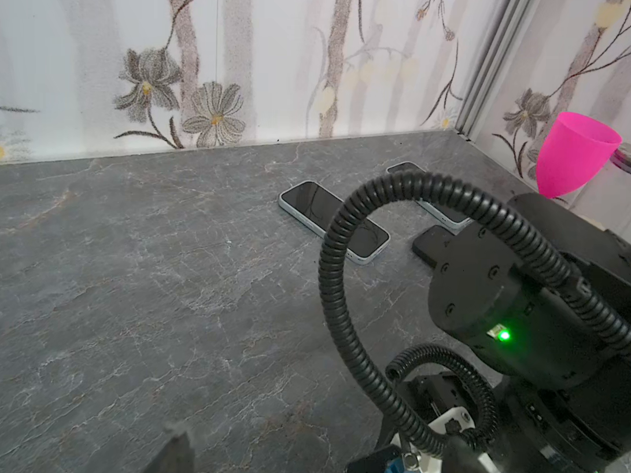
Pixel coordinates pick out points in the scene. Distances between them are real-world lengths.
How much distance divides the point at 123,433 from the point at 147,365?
0.174ft

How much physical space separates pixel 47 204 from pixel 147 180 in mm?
113

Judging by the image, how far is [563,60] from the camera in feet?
2.405

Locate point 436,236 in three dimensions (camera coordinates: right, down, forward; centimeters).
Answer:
(16.6, 0.0, 53.1)

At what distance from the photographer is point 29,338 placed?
0.324 metres

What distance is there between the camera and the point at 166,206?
47.6 centimetres

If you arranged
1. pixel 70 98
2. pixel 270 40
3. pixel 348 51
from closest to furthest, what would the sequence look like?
pixel 70 98
pixel 270 40
pixel 348 51

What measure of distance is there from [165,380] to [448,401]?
8.76 inches

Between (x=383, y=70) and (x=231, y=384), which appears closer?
(x=231, y=384)

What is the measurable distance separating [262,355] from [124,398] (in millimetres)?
114

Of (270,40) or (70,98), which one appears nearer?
(70,98)

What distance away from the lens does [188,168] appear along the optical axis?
1.787ft

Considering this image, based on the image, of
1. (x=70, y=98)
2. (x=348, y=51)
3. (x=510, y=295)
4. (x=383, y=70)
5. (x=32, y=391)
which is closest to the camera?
(x=510, y=295)

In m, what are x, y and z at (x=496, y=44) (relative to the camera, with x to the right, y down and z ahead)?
(0.384, -0.381, 0.816)

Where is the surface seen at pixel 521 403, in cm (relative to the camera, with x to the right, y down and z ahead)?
(10.9, 8.2, 20.6)

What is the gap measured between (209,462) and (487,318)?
231mm

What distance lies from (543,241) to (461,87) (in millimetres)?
844

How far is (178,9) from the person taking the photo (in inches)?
20.13

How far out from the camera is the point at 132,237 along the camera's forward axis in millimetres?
429

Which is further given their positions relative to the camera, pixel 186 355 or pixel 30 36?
pixel 30 36

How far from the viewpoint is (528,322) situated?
0.158 meters

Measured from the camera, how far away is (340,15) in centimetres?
63.1

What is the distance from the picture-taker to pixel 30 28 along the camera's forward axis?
446 mm
